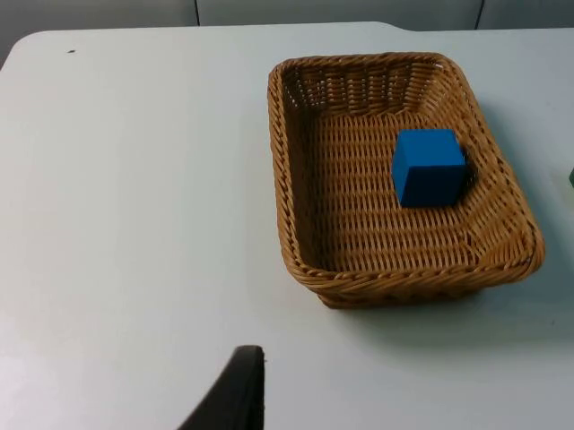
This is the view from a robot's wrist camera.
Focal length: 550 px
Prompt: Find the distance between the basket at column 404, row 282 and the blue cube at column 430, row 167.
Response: ~13.0 centimetres

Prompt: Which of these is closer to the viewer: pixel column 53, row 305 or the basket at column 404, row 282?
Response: The basket at column 404, row 282

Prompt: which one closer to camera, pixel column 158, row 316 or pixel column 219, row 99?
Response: Pixel column 158, row 316

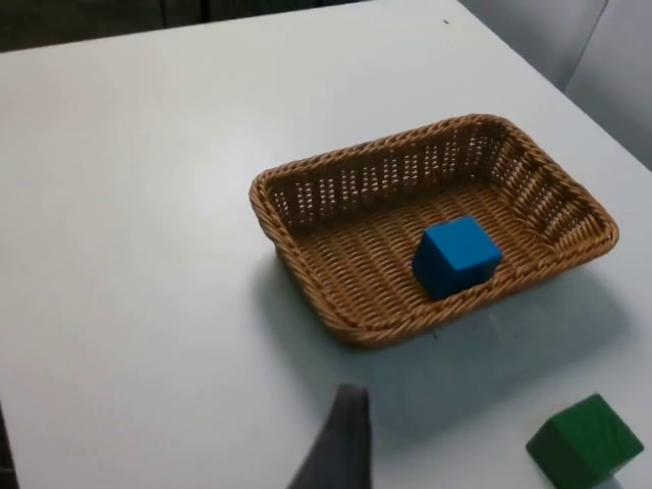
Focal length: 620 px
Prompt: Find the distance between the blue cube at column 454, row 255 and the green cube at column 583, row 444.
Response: ~16.9 centimetres

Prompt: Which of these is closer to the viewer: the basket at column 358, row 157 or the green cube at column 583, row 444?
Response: The green cube

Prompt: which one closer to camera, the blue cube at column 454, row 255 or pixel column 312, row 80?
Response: The blue cube at column 454, row 255

